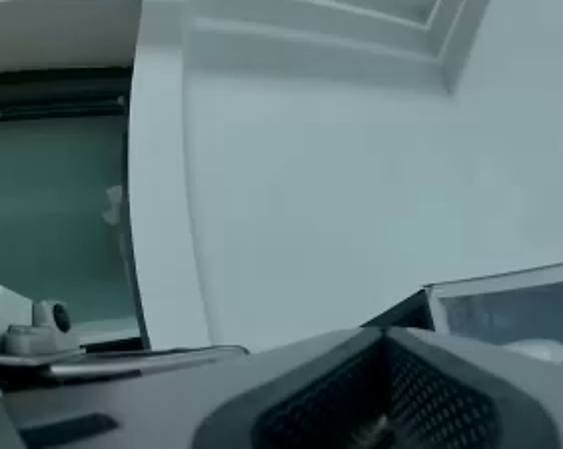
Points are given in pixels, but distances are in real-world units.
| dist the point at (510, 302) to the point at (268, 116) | 0.731 m |
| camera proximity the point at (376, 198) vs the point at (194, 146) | the point at (194, 146) |
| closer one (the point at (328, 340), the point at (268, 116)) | the point at (328, 340) |
